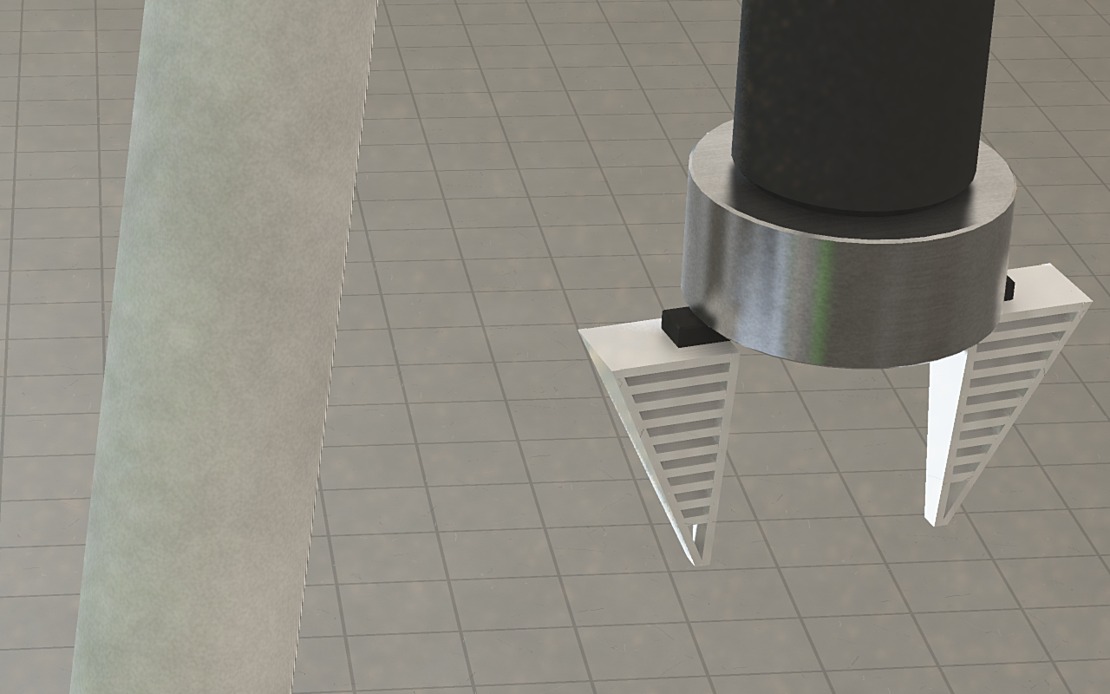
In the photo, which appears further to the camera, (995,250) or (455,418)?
(455,418)

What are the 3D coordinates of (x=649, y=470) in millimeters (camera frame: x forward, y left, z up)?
(870, -25, -32)

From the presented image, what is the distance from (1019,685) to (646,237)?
1.660 ft

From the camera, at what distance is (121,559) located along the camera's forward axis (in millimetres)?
656

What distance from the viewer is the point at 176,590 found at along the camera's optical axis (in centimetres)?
65.2

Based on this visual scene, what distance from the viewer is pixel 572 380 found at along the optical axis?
1552mm

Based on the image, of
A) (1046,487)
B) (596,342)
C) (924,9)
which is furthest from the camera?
(1046,487)

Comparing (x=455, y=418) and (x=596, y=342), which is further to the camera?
(x=455, y=418)

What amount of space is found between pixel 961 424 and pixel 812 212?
97 millimetres

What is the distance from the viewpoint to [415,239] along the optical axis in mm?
1720

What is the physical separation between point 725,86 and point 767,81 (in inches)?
45.67

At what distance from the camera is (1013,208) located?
0.843m

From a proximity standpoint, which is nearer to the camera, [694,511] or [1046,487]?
[694,511]

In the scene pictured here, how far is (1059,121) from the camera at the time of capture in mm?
1929

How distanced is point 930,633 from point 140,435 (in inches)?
28.20

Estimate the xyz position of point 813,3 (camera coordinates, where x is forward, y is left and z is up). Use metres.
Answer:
(0.800, -0.063, 0.083)

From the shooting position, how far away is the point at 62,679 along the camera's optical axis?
4.157 ft

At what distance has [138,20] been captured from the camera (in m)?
2.070

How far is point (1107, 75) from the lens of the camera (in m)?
2.012

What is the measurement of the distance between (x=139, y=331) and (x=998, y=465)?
0.874 m

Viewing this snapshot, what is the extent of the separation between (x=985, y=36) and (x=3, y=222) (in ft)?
3.255

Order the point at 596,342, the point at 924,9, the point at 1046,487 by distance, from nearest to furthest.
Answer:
the point at 924,9 → the point at 596,342 → the point at 1046,487

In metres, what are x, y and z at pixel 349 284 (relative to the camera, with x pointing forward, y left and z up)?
(1.659, 0.103, 0.032)
